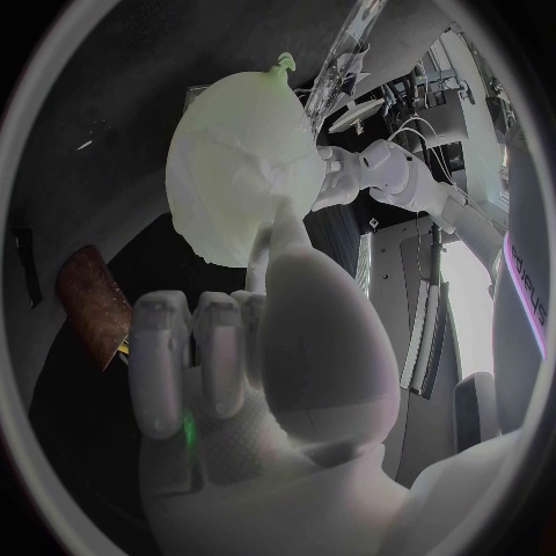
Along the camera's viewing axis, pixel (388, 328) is four feet out.
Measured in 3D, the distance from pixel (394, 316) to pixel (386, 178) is five feet.
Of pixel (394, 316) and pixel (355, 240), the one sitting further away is pixel (355, 240).
